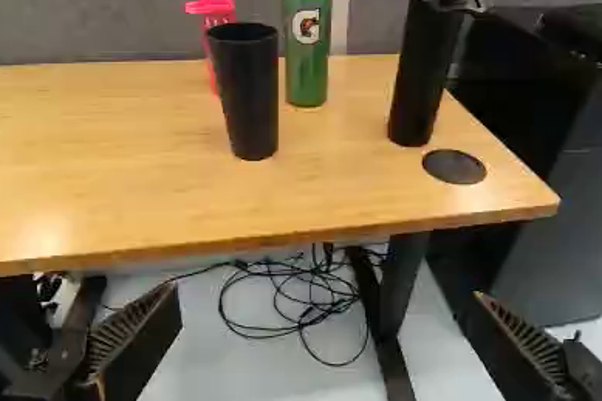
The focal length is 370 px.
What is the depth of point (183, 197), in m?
0.475
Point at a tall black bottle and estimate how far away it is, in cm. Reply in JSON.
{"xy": [427, 51], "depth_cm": 49.0}
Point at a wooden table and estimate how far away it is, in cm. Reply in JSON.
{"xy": [48, 169], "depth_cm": 50.9}
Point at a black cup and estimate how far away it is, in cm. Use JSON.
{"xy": [246, 92], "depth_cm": 46.9}
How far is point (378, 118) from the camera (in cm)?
65.9
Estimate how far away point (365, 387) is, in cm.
95.1
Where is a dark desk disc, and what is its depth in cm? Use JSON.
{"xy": [452, 166], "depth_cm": 55.0}
